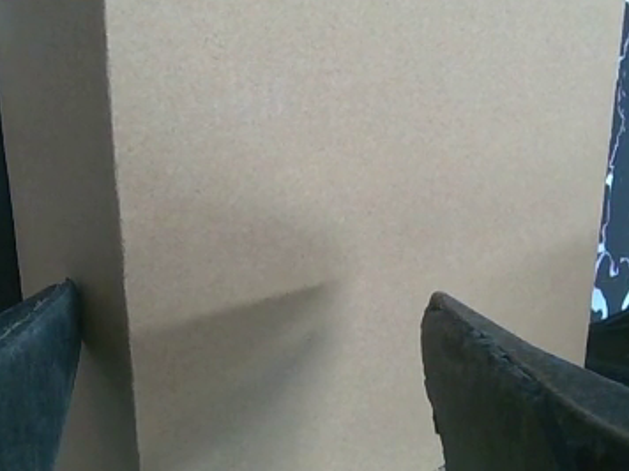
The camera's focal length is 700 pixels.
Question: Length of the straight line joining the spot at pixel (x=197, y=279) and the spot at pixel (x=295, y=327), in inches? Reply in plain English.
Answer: The straight-line distance between the spot at pixel (x=197, y=279) and the spot at pixel (x=295, y=327) is 1.2 inches.

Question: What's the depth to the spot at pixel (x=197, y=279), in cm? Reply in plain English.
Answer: The estimated depth of the spot at pixel (x=197, y=279) from the camera is 13.5 centimeters.

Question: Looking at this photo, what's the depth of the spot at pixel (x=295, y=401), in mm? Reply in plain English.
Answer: In this image, the depth of the spot at pixel (x=295, y=401) is roughly 162 millimeters.

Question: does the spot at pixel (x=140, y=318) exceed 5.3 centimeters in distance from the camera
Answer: Yes

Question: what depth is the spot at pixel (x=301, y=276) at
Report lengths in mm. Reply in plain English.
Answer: The distance from the camera to the spot at pixel (x=301, y=276) is 154 millimeters.

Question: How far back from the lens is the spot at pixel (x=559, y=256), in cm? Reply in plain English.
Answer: The distance from the camera to the spot at pixel (x=559, y=256) is 22.9 centimeters.

